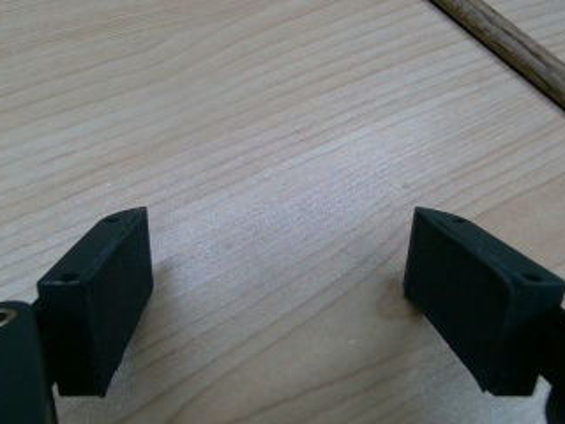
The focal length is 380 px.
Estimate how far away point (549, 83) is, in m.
0.139
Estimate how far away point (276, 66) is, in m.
0.149
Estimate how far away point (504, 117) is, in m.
0.137
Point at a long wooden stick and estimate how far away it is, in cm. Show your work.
Location: (546, 73)
Endpoints: (523, 75), (544, 49)
Apparent span = √((544 - 523)² + (75 - 49)²) = 33 px
Real span ≈ 1.3 cm
Depth = focal length × real span / apparent span = 380 × 1.3 / 33 = 15.0 cm
